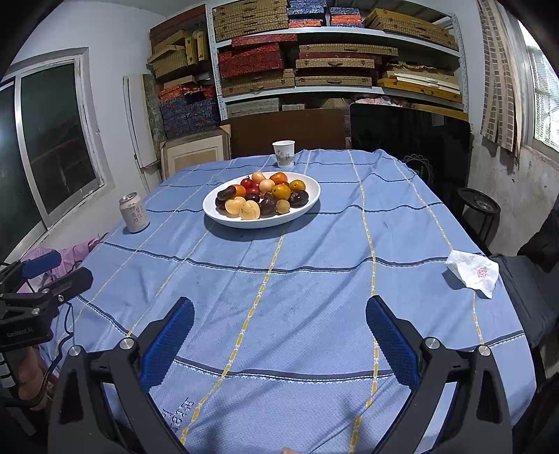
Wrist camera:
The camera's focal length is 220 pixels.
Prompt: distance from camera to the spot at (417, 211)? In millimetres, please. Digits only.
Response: 379

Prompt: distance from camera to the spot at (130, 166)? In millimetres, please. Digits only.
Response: 1300

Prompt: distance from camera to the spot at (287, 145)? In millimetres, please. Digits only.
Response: 638

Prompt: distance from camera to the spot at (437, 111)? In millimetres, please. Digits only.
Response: 1023

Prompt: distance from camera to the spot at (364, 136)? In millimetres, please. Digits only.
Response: 1241

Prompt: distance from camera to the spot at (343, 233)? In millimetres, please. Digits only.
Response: 362

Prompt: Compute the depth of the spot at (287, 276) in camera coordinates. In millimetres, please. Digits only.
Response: 299

